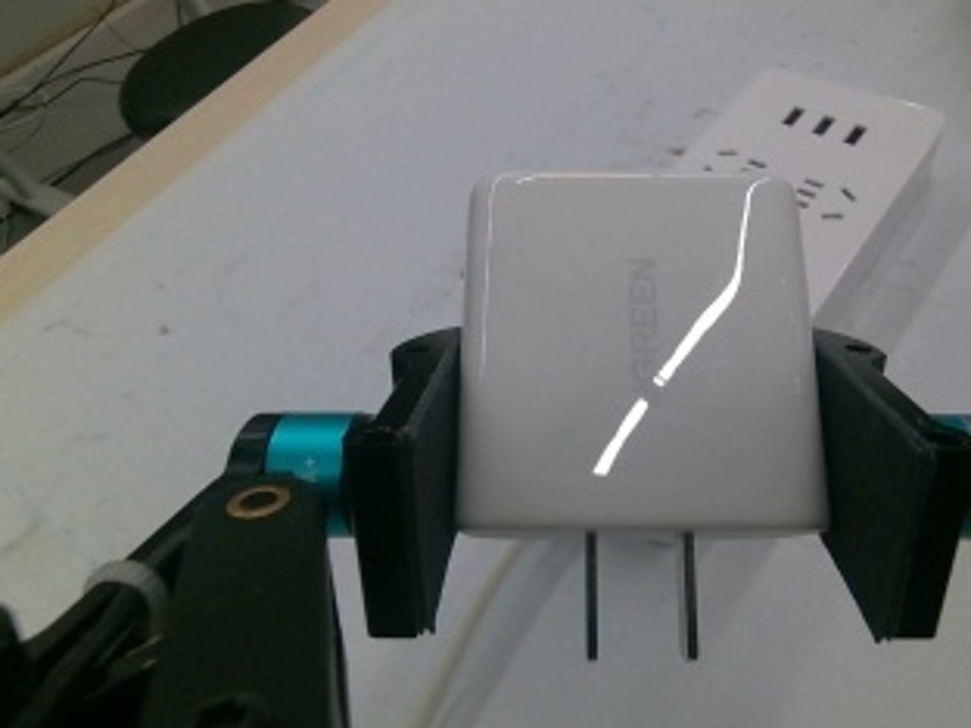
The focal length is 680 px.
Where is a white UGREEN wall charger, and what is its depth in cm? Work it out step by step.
Position in the image: (639, 427)
Edges: (462, 354), (810, 354)
Span in the image = 810 − 462 = 348 px
Actual span ≈ 4.9 cm
Depth = focal length × actual span / span in the image = 680 × 4.9 / 348 = 9.6 cm
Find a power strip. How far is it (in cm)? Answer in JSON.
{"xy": [820, 132], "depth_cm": 28.6}
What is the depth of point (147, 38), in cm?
184.5
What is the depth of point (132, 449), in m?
0.288
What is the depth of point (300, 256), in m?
0.339
